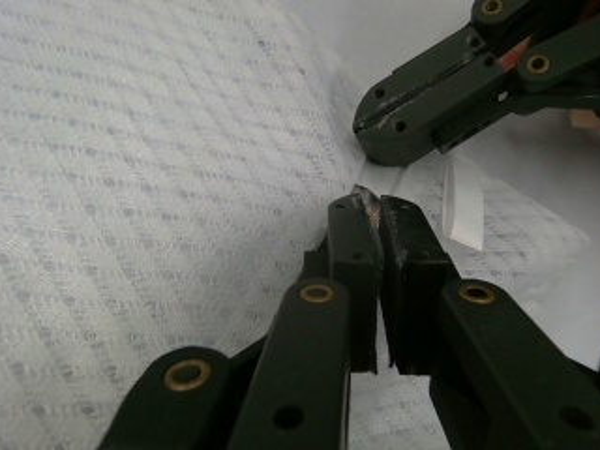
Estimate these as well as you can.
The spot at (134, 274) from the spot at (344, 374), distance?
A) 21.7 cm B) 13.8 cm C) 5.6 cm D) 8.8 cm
C)

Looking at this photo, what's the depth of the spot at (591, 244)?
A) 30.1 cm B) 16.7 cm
B)

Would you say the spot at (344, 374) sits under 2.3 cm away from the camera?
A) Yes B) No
B)

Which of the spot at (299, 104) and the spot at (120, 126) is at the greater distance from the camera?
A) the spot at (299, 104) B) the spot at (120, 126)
A)

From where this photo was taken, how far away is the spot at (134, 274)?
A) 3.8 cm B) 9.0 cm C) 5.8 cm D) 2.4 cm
B)

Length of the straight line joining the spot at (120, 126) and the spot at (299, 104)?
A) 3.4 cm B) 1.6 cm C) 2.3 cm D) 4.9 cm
D)

